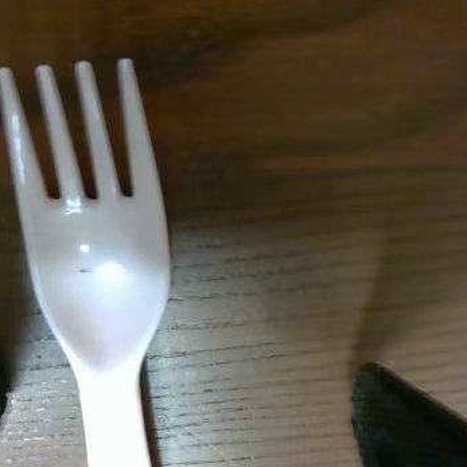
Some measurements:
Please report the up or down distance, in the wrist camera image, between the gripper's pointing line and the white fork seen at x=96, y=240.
3.7 centimetres up
